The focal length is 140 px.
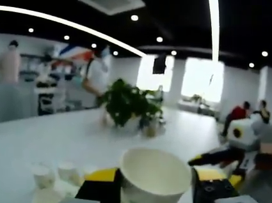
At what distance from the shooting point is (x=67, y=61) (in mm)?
4711

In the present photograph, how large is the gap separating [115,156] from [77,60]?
17.707 feet

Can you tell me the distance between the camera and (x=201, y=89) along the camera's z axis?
4.705 meters

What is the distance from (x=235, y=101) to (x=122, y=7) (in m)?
4.585

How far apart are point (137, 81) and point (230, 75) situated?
12.467 feet

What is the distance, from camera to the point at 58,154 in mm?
462

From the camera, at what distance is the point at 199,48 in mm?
4019

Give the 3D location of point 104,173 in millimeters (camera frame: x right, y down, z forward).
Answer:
(-27, 57, 97)

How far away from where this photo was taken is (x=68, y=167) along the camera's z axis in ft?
0.938

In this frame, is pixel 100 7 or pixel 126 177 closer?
pixel 126 177

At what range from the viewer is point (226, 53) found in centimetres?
369.9

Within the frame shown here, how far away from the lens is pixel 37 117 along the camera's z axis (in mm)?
839

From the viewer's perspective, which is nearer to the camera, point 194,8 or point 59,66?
point 194,8

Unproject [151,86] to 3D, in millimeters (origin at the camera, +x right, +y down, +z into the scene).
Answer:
(644, -637, 5738)

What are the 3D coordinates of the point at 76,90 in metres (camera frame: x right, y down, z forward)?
(-1.159, -0.229, 2.475)

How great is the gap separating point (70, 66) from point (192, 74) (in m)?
4.771

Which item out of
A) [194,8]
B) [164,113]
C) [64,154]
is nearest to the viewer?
[64,154]

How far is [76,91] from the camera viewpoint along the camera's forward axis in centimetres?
246.4

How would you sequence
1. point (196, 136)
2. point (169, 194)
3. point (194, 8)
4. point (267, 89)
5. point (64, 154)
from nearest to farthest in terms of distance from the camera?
point (169, 194) → point (64, 154) → point (196, 136) → point (194, 8) → point (267, 89)

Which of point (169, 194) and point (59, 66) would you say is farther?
point (59, 66)

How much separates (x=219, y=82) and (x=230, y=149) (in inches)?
198.47

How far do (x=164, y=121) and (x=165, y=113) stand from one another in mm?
771

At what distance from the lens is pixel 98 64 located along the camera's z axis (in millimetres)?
1528
